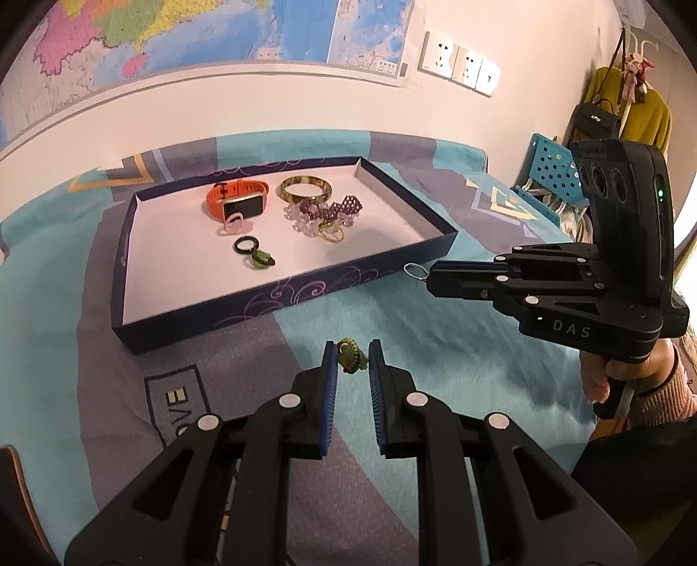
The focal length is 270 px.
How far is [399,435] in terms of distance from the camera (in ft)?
0.223

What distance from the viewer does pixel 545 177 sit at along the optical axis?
686 millimetres

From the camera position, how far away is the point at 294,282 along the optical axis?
17.2cm

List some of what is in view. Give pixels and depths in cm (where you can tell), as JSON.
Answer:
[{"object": "blue perforated crate", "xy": [549, 174], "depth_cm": 66.5}, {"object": "green ring", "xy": [262, 259]}, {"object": "pink ring", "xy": [235, 223]}, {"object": "yellow garment", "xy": [653, 119]}, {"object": "black ring", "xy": [245, 245]}, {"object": "orange watch", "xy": [238, 200], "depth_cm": 22.9}]

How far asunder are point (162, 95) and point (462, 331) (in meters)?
0.439

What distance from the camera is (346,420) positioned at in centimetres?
14.1

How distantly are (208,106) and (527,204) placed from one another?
1.963 ft

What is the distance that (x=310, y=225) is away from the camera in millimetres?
255

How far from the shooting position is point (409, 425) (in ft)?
0.233

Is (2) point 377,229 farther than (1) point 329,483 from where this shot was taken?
Yes

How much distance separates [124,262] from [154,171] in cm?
19.7

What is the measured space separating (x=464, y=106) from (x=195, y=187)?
558mm

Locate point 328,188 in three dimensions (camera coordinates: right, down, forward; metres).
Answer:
(-0.026, -0.110, 0.304)

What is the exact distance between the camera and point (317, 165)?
12.63 inches

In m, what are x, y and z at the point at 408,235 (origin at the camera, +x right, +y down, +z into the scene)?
(0.062, -0.050, 0.281)

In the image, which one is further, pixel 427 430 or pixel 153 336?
pixel 153 336

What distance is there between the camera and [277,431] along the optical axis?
6.5 cm

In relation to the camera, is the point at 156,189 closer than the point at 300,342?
No
